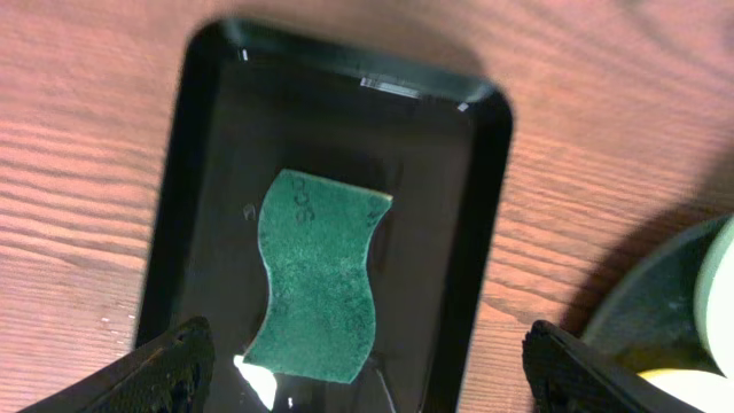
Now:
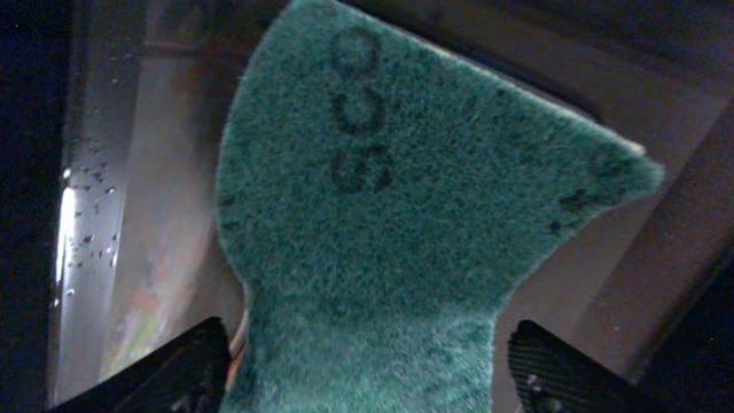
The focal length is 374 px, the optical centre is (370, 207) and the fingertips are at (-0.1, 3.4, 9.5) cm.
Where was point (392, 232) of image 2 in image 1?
[317, 234]
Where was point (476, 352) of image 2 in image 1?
[361, 282]
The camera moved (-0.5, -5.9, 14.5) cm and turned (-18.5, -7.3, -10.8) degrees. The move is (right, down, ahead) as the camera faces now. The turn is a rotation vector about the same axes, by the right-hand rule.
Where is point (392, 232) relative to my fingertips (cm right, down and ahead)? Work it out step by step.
Match in image 1: (317, 234)
Lens distortion: small
Without the rotation = (317, 234) rotated by (18.5, 7.3, 10.8) degrees = (372, 106)
Shift in y = 106 − 232 = -126 px
Pixels from centre = 106 − 207 = -101 px
Depth = (focal length × move down − pixels from centre × move ahead) ÷ shift = (374 × (-5.9) − (-101) × 14.5) ÷ (-126) = (-2206.6 − (-1464.5)) ÷ (-126) = -742.1 ÷ (-126) = 5.9 cm
Right of the camera = (x − centre x) × depth ÷ focal length = (392 − 370) × 5.9 ÷ 374 = 0.3 cm
Down from the camera = (y − centre y) × depth ÷ focal length = (232 − 207) × 5.9 ÷ 374 = 0.4 cm
Offset = (right, down, depth) − fingertips = (0.3, 0.4, 5.9) − (-0.1, 3.4, 9.5) = (0.4, -3.0, -3.6) cm
Would closing now pinch that exact spot? no
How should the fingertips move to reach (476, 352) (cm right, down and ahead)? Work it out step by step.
Match in image 1: (361, 282)
Lens distortion: small
Without the rotation = (361, 282) rotated by (18.5, 7.3, 10.8) degrees = (406, 162)
Shift in y = 162 − 352 = -190 px
Pixels from centre = 162 − 207 = -45 px
Depth = (focal length × move down − pixels from centre × move ahead) ÷ shift = (374 × (-5.9) − (-45) × 14.5) ÷ (-190) = (-2206.6 − (-652.5)) ÷ (-190) = -1554.1 ÷ (-190) = 8.2 cm
Right of the camera = (x − centre x) × depth ÷ focal length = (476 − 370) × 8.2 ÷ 374 = 2.3 cm
Down from the camera = (y − centre y) × depth ÷ focal length = (352 − 207) × 8.2 ÷ 374 = 3.2 cm
Offset = (right, down, depth) − fingertips = (2.3, 3.2, 8.2) − (-0.1, 3.4, 9.5) = (2.4, -0.2, -1.3) cm
Would closing now pinch that exact spot? maybe
